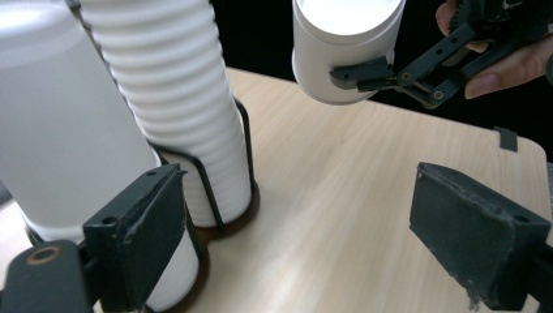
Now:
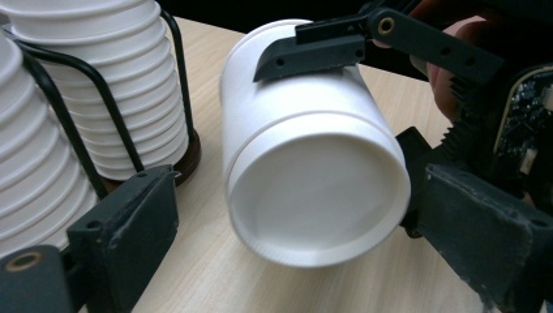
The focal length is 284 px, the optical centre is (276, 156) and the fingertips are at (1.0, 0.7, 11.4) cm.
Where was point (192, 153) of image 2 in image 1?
[254, 203]
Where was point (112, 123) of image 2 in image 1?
[204, 190]
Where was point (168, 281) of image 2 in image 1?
[244, 307]
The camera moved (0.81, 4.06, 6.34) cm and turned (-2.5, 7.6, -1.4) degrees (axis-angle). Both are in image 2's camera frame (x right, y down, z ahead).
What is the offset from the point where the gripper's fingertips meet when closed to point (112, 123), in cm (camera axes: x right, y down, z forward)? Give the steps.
Same point in image 1: (204, 190)
Lens distortion: small
Without the rotation = (204, 190) rotated by (2.5, -7.6, 1.4) degrees = (162, 176)
Disparity in y = 176 - 123 = 53 px
Pixels from centre = 176 - 156 = 20 px
Depth = (focal length · move down - pixels from centre · move ahead) / disparity = (284 · 4.06 - 20 · 6.34) / 53 = (1153.04 - 126.8) / 53 = 1026.24 / 53 = 19.4 cm
Right of the camera = (x - centre x) · depth / focal length = (112 - 276) · 19.4 / 284 = -11.2 cm
Down from the camera = (y - centre y) · depth / focal length = (123 - 156) · 19.4 / 284 = -2.3 cm
From the fingertips = (right, down, depth) - fingertips = (-11.2, -2.3, 19.4) - (1.0, 0.7, 11.4) = (-12.2, -3.0, 8.0) cm
Would the fingertips close on that exact spot? no
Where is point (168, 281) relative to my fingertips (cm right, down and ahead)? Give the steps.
Same point in image 1: (244, 307)
Lens distortion: small
Without the rotation = (244, 307) rotated by (2.5, -7.6, 1.4) degrees = (203, 294)
Disparity in x = 203 - 168 = 35 px
Pixels from centre = 203 - 276 = -73 px
Depth = (focal length · move right - pixels from centre · move ahead) / disparity = (284 · 0.81 - (-73) · 6.34) / 35 = (230.04 - (-462.82)) / 35 = 692.86 / 35 = 19.8 cm
Right of the camera = (x - centre x) · depth / focal length = (168 - 276) · 19.8 / 284 = -7.5 cm
Down from the camera = (y - centre y) · depth / focal length = (281 - 156) · 19.8 / 284 = 8.7 cm
From the fingertips = (right, down, depth) - fingertips = (-7.5, 8.7, 19.8) - (1.0, 0.7, 11.4) = (-8.5, 8.0, 8.4) cm
Would the fingertips close on that exact spot? no
